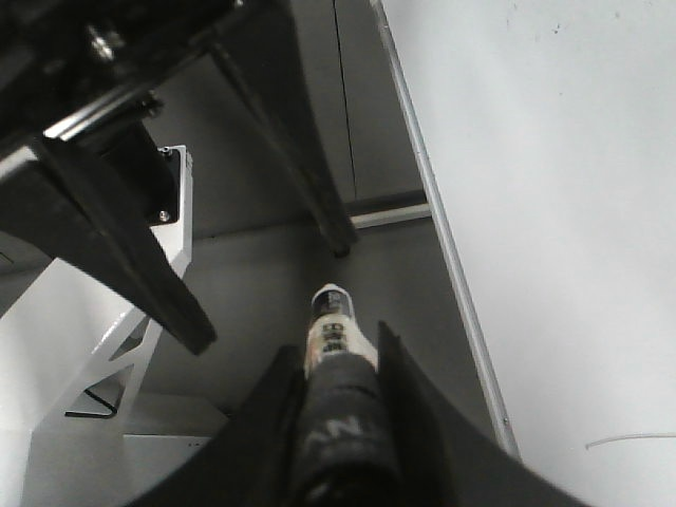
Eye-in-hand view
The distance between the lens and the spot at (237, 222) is 1281mm.
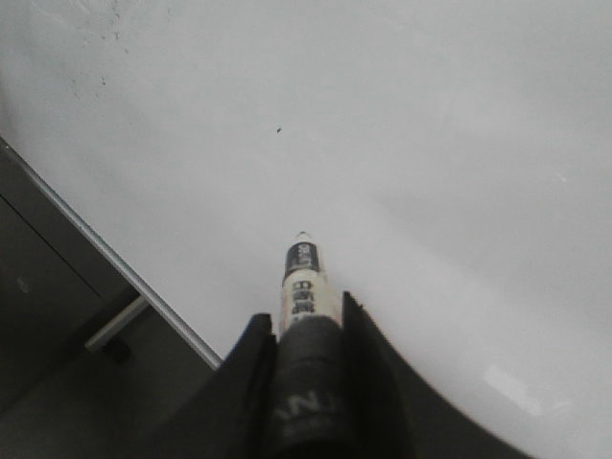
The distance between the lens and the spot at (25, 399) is 1149mm.
